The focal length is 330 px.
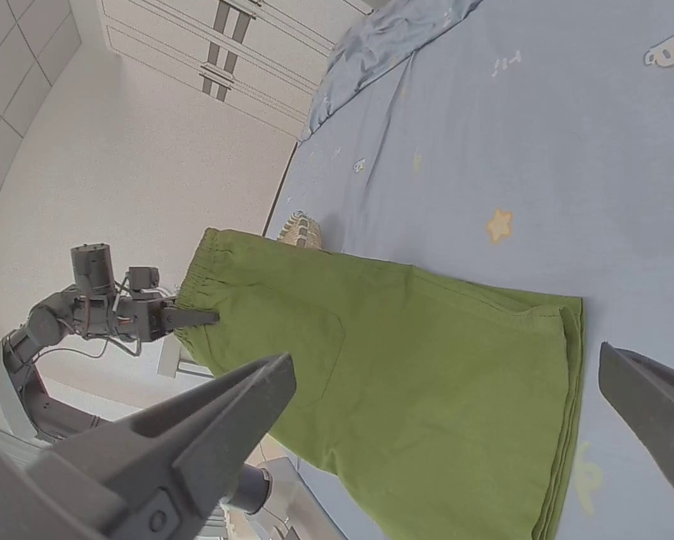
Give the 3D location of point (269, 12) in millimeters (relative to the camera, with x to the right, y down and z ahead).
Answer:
(-403, -1180, 1307)

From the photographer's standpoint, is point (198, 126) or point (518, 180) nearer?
point (518, 180)

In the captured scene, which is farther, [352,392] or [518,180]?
[352,392]

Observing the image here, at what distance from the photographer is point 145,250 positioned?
313.0 centimetres

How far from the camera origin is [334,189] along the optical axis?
0.794 metres

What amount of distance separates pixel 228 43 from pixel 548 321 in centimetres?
208.6

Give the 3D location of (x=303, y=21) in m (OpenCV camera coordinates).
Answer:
(-0.227, -1.137, 1.307)

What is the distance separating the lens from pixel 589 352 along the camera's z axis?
0.193 meters

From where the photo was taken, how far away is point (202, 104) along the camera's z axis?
2.539 m

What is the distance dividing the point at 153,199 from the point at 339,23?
8.069 ft

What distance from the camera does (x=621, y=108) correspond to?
18.7cm

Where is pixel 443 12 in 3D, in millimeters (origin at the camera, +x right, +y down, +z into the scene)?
(188, -514, 507)

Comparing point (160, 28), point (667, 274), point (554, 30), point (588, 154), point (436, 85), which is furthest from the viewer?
point (160, 28)

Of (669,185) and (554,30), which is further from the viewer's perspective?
(554,30)

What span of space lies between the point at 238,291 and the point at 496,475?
1.163 feet

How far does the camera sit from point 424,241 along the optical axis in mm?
414

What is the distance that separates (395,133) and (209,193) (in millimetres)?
2722

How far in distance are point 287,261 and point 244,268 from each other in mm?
61

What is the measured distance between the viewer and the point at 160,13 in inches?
59.19

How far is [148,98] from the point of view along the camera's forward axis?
99.46 inches

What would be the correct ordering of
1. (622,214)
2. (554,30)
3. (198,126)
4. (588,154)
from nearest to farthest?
(622,214)
(588,154)
(554,30)
(198,126)

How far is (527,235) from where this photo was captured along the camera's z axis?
26.6 centimetres

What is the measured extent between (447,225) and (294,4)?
143.7 centimetres
